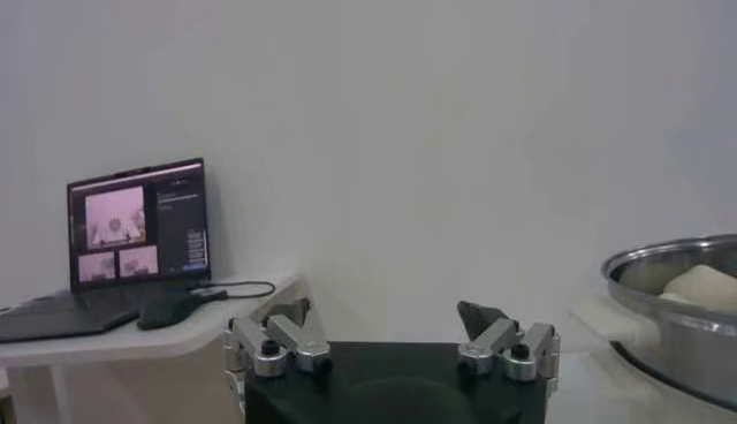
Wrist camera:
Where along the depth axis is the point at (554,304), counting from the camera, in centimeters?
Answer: Around 68.0 centimetres.
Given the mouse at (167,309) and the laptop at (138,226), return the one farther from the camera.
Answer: It would be the laptop.
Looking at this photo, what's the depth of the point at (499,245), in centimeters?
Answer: Approximately 69.9 centimetres.
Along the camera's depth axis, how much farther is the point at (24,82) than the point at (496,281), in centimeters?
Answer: 22.9 centimetres behind.
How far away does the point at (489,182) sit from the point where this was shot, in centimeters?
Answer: The depth is 69.7 centimetres.
